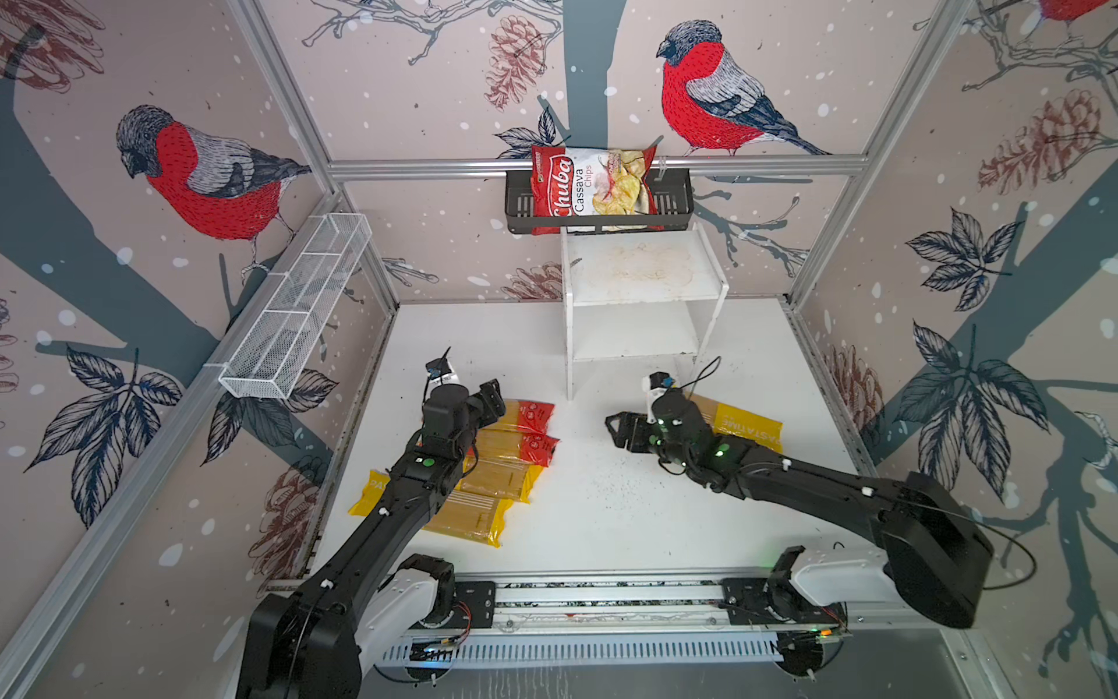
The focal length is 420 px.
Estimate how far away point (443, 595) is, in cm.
65.6
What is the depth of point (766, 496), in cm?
56.7
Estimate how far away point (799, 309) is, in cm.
126.6
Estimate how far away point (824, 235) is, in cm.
110.2
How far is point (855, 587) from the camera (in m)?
0.54
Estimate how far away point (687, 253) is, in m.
0.86
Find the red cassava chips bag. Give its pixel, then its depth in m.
(566, 180), 0.881 m
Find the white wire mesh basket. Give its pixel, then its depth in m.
(304, 296), 0.817 m
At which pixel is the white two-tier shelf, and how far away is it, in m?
(653, 296), 0.782 m
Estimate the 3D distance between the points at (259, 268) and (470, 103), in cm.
52.0
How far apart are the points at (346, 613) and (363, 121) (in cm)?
89.4
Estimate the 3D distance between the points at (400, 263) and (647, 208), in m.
0.71
